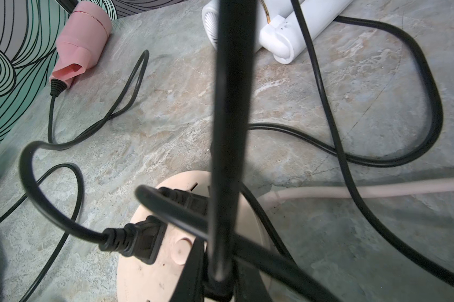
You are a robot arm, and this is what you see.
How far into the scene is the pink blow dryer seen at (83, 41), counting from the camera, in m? 0.328m.
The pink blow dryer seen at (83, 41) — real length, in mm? 163mm.
